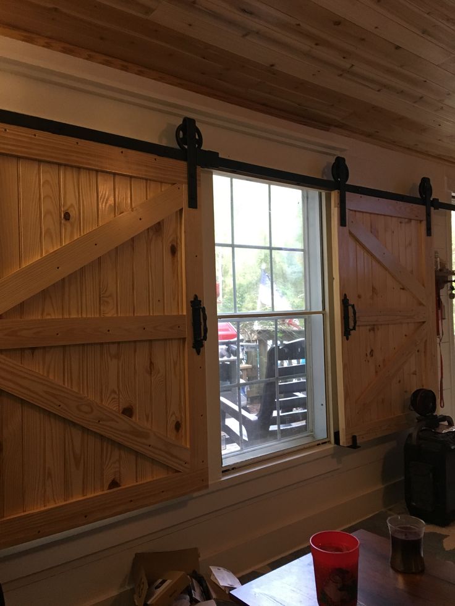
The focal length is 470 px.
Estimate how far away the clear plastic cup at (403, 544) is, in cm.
135.1
